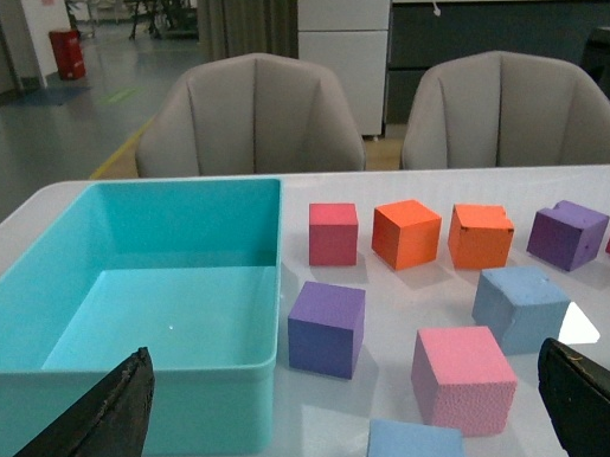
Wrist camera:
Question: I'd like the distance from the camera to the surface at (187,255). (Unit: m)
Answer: 0.603 meters

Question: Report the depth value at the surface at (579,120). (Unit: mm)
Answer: 1006 millimeters

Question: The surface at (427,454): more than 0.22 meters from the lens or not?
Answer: yes

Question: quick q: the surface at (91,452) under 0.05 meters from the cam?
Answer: no

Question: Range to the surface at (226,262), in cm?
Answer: 59.3 centimeters

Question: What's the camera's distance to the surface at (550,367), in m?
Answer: 0.097 meters

